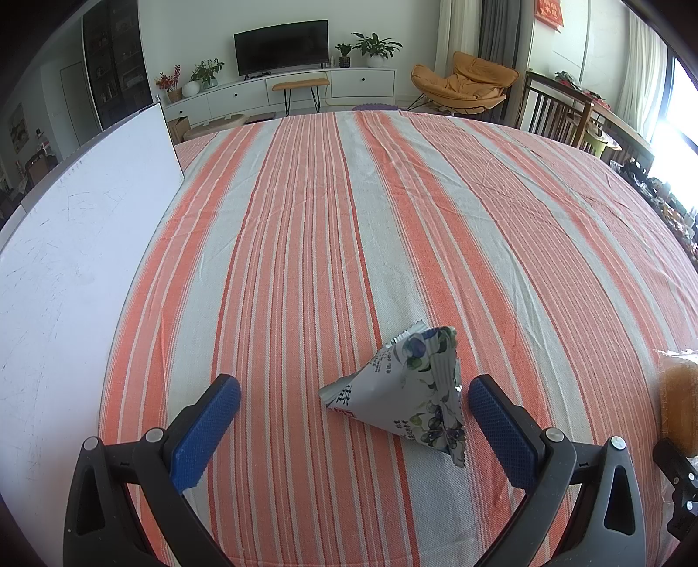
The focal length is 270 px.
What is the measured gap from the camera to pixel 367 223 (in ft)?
0.577

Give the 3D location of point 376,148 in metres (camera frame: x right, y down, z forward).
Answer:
(0.026, -0.160, 0.254)

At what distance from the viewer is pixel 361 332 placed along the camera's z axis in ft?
0.420

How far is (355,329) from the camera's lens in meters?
0.129

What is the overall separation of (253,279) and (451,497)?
0.489 feet

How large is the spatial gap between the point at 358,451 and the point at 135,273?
0.194 metres

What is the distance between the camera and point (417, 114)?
1.163ft

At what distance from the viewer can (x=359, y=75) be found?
181.3 centimetres

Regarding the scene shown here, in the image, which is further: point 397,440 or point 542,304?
point 542,304

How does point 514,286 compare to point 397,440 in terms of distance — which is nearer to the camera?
point 397,440

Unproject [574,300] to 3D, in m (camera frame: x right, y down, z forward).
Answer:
(0.153, 0.001, 0.138)

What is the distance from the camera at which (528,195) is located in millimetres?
213

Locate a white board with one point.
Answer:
(73,262)

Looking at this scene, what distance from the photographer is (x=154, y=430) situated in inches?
2.39

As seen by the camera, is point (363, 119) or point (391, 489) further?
point (363, 119)

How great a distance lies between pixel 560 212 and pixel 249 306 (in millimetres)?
288

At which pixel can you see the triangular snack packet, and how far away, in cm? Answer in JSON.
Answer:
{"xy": [406, 392], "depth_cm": 7.9}

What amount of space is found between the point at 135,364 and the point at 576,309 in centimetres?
27.7

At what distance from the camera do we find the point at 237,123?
1.806 meters
